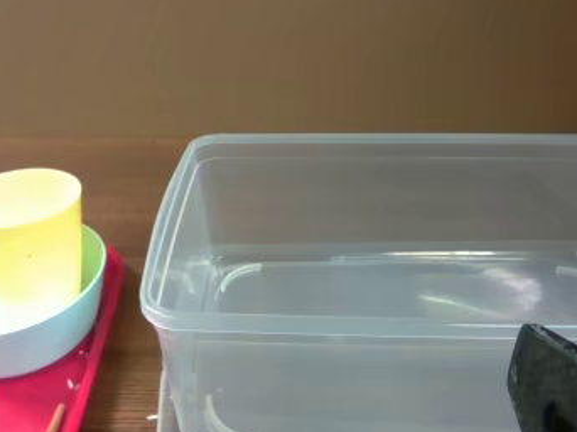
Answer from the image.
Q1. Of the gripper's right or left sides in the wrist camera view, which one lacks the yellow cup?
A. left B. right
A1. B

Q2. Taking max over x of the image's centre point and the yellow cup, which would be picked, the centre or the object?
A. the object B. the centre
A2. B

